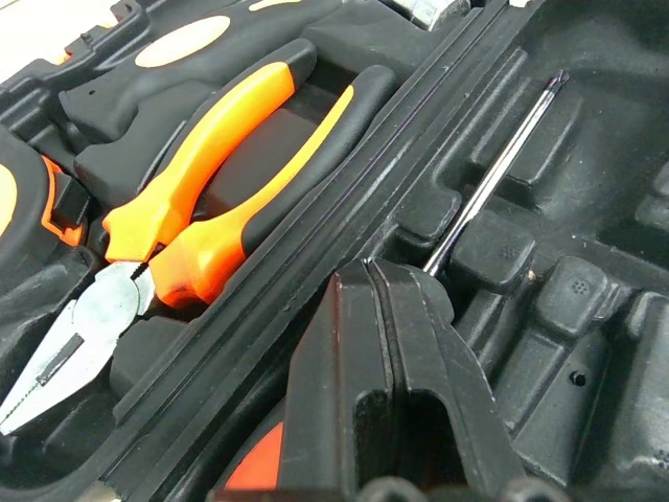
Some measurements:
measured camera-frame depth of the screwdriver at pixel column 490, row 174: 0.122 m
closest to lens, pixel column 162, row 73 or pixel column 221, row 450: Pixel column 221, row 450
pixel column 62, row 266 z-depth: 0.118 m
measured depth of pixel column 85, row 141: 0.149 m
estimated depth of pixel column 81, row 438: 0.101 m
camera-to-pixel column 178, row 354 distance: 0.095 m
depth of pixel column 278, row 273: 0.104 m
